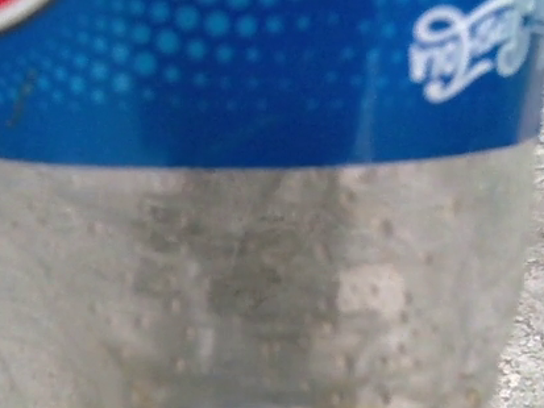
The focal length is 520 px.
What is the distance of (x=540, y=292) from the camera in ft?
0.314

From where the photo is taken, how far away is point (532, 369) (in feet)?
0.323

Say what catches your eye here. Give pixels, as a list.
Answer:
- blue-labelled bottle (237, 255)

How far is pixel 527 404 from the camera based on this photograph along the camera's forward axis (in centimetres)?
10.0

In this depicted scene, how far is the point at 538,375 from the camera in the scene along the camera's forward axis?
99mm
